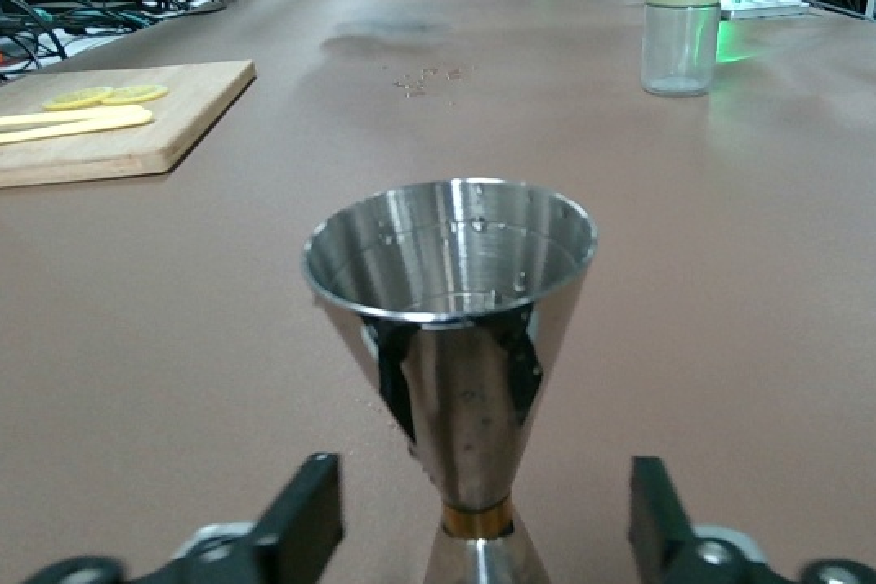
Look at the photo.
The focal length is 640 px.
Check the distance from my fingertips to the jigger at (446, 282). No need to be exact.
The jigger at (446, 282) is 7cm away.
